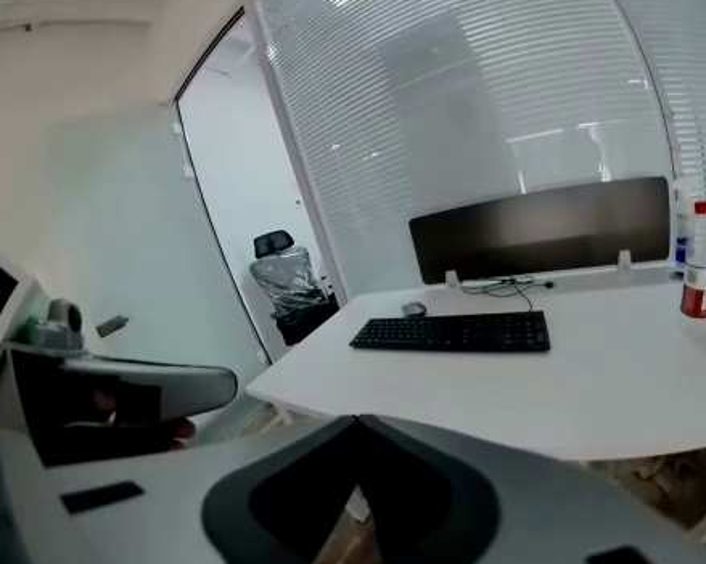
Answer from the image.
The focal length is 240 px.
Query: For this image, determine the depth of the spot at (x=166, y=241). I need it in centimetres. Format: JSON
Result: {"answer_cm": 126.8}
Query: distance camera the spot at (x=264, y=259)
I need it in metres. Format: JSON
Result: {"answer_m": 1.829}
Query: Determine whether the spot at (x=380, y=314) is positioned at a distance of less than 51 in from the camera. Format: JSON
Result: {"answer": true}
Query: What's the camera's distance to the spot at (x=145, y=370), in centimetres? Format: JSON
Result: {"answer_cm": 9.7}
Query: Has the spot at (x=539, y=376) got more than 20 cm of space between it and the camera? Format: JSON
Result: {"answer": true}
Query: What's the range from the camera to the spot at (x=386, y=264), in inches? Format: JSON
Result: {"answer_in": 36.5}
